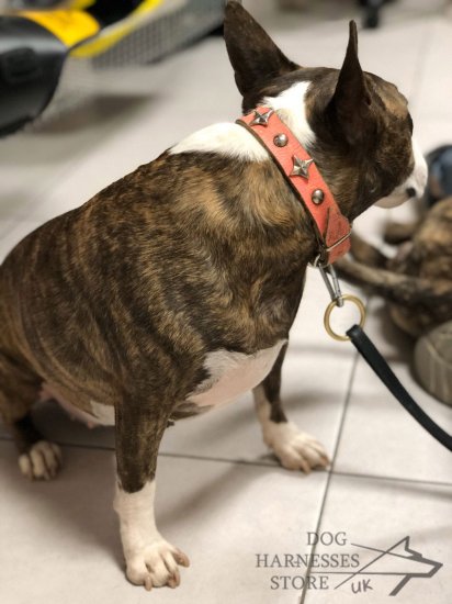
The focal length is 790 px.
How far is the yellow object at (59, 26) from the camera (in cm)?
240.4
